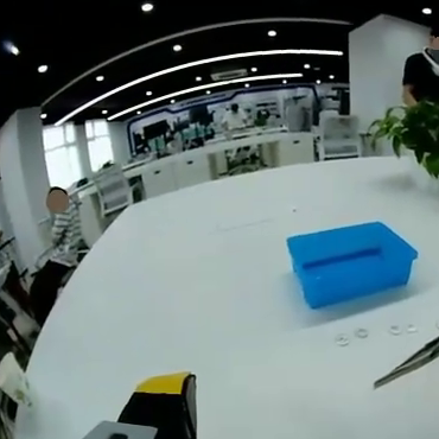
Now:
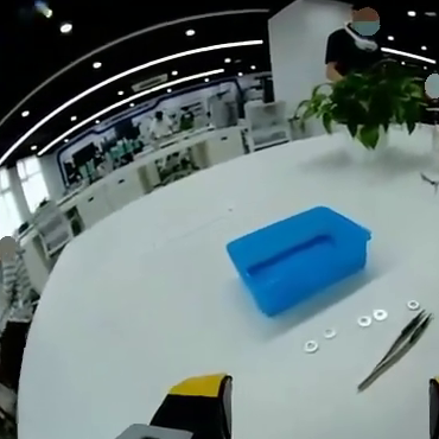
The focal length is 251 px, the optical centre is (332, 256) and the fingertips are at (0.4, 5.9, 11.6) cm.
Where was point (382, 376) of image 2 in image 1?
[398, 379]
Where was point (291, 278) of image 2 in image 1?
[339, 278]
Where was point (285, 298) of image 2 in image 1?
[330, 296]
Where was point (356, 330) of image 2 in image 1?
[387, 335]
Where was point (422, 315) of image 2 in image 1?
out of view
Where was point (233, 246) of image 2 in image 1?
[293, 241]
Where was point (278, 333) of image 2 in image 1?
[316, 325]
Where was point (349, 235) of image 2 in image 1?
[398, 252]
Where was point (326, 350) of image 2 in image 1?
[357, 347]
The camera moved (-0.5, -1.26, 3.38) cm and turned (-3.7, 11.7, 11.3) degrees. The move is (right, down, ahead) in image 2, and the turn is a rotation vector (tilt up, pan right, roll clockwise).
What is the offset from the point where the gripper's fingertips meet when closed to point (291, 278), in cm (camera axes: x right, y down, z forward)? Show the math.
Match in image 1: (339, 278)
Lens distortion: small
Corrected for the turn = (339, 278) rotated by (3.7, -11.7, -11.3) degrees = (290, 265)
Parallax in y = 265 − 278 = -13 px
Pixels from centre = 265 − 256 = 9 px
Depth = (focal length × move down − pixels from centre × move ahead) ÷ parallax = (251 × (-1.26) − 9 × 3.38) ÷ (-13) = (-316.26 − 30.42) ÷ (-13) = -346.68 ÷ (-13) = 26.7 cm
Right of the camera ≈ -4.5 cm
Down from the camera ≈ 2.4 cm
Offset = (right, down, depth) − fingertips = (-4.5, 2.4, 26.7) − (0.4, 5.9, 11.6) = (-4.9, -3.5, 15.1) cm
Between the fingers? no
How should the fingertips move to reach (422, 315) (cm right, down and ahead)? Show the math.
Match in image 1: out of view, so can't triangulate
Estimated depth ≈ 27.2 cm
Right of the camera ≈ 10.4 cm
Down from the camera ≈ 6.8 cm
Offset = (right, down, depth) − fingertips = (10.4, 6.8, 27.2) − (0.4, 5.9, 11.6) = (10.0, 0.9, 15.6) cm
Between the fingers? no
